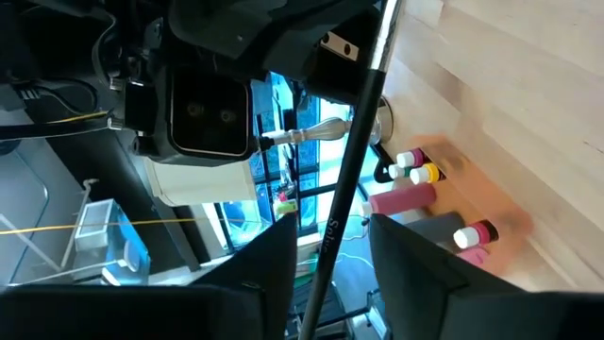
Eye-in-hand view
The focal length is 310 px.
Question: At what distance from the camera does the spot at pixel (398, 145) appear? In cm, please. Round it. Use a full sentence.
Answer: Looking through the camera, the spot at pixel (398, 145) is about 75 cm away.

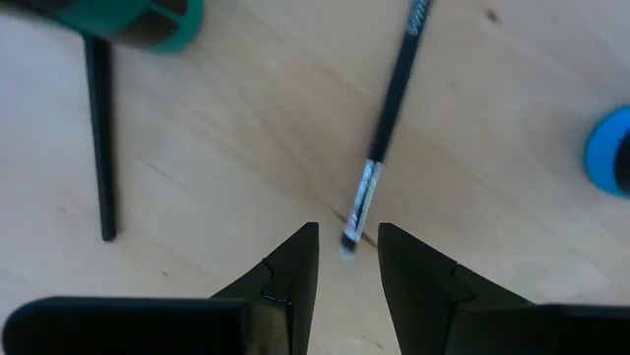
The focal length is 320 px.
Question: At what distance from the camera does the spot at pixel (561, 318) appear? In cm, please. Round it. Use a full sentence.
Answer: Looking through the camera, the spot at pixel (561, 318) is about 4 cm away.

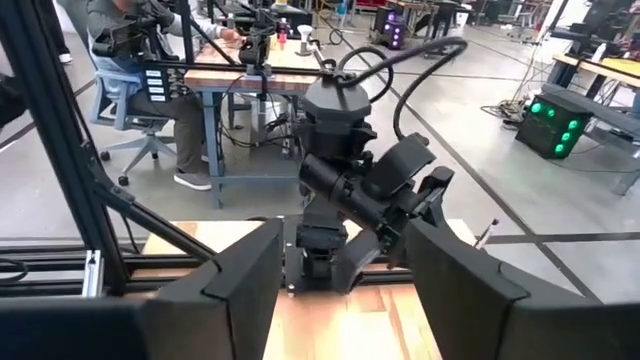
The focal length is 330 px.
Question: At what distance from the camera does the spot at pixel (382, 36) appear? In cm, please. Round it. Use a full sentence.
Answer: Looking through the camera, the spot at pixel (382, 36) is about 644 cm away.

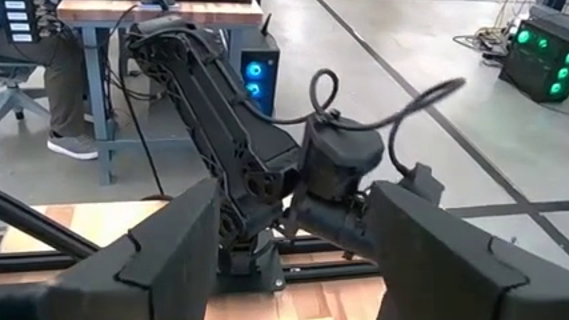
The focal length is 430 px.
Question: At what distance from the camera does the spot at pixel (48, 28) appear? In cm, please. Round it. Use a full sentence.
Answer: Looking through the camera, the spot at pixel (48, 28) is about 164 cm away.

